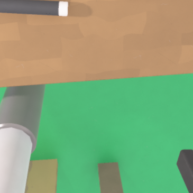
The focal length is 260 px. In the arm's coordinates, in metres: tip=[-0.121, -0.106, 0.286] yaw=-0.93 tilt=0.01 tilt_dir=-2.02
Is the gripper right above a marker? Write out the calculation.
Marker: at (27, 6)
Where the gripper would land: (72, 3)
Error right in the image ≈ -0.060 m
Error up in the image ≈ 0.000 m
Image right, in the arm's axes = (cos(yaw), sin(yaw)) = (cos(-0.93), sin(-0.93)) = (0.598, -0.802)
Image up, in the arm's axes = (-sin(yaw), cos(yaw)) = (0.802, 0.598)
Move = error right × image right + error up × image up = -0.060 × (0.598, -0.802) + 0.000 × (0.802, 0.598) = (-0.036, 0.048) m
Target = tip + move = (-0.121, -0.106) + (-0.036, 0.048) = (-0.157, -0.058) m
Distance to move = √((-0.036)² + 0.048²) = 0.060 m
Lined up (within 0.02 m)? 0.060 ≥ 0.02, so no
